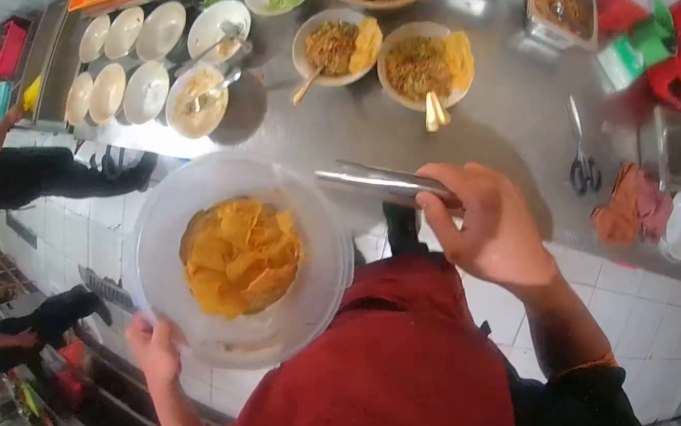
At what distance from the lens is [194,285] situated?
0.521 m

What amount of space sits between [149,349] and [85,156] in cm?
222.9

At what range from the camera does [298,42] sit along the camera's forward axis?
0.542 metres

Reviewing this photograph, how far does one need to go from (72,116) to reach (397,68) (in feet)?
3.144

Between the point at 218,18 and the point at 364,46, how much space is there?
0.357 m

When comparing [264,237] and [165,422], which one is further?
[264,237]

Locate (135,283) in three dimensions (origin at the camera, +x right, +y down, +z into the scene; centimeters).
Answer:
(-27.0, 9.1, 34.9)

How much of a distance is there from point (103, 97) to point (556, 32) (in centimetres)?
111.5

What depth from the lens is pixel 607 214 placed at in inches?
19.65

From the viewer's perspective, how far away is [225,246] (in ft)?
1.941

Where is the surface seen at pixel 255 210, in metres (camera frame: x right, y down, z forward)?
(-0.165, -0.005, 0.602)

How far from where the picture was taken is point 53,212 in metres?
1.898

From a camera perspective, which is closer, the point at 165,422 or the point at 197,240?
the point at 165,422

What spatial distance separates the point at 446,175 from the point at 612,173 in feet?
1.778

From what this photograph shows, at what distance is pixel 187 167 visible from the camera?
51.9 centimetres

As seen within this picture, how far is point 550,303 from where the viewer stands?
243 millimetres

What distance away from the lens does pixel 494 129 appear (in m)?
0.556

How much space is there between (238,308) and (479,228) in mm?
471

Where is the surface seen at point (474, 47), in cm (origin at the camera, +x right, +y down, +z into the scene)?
(26.4, -32.6, 52.9)

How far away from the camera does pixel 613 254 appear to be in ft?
1.617
